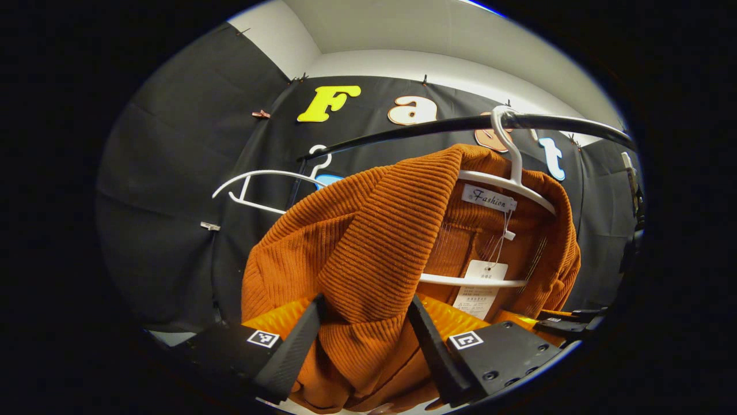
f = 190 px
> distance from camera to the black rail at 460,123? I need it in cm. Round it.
16
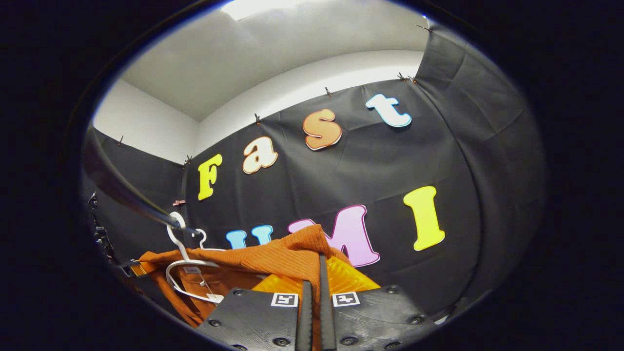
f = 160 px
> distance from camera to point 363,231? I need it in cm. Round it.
54
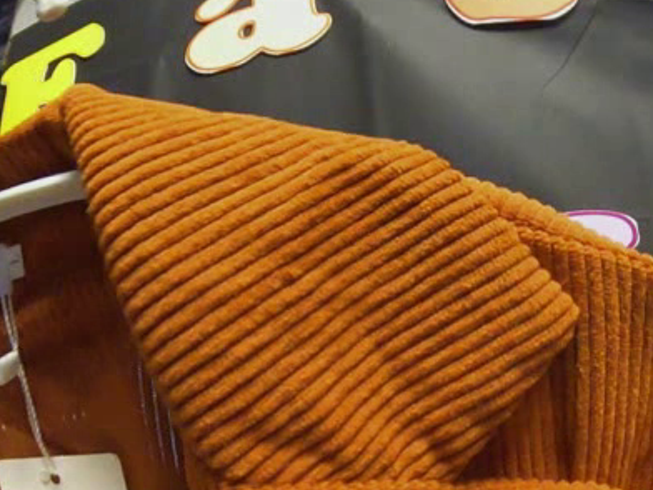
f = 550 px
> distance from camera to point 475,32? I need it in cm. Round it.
67
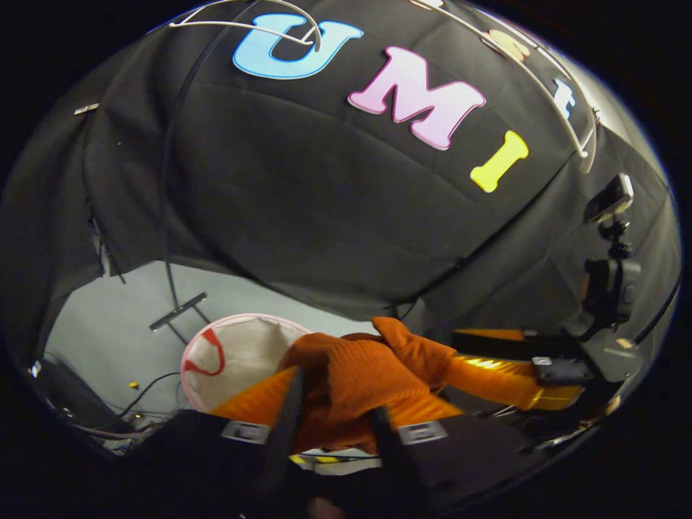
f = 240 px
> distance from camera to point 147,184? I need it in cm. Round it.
62
